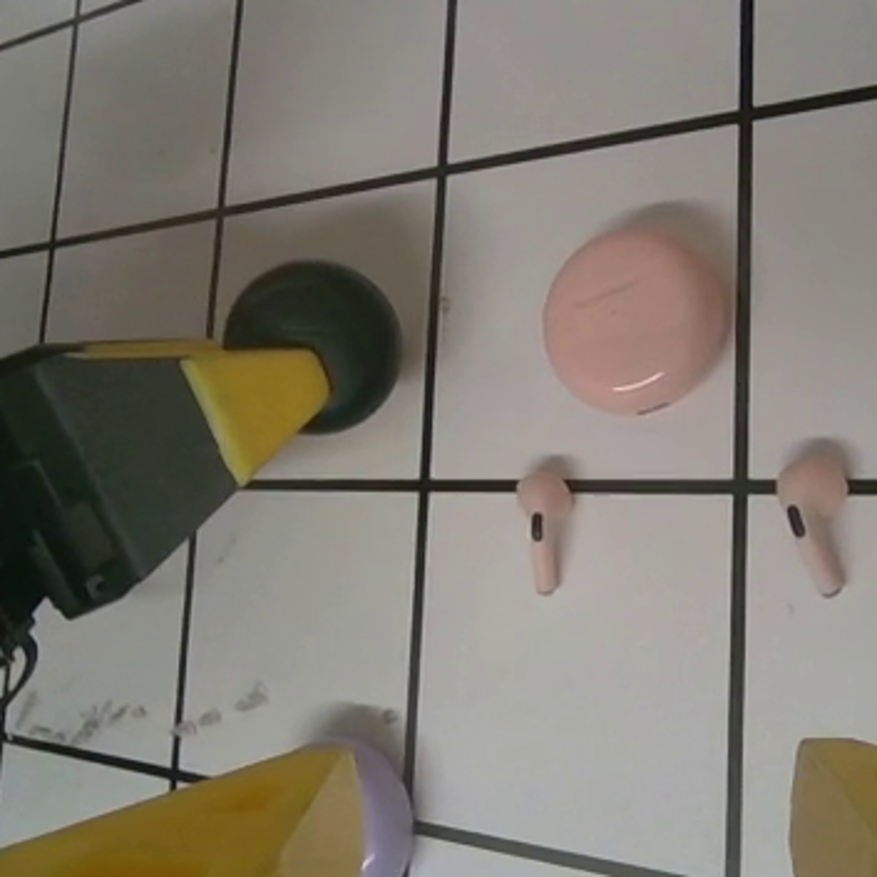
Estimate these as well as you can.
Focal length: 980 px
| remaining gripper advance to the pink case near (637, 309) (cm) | 17.0 |
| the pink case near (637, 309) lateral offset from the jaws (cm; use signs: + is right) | 1.9 |
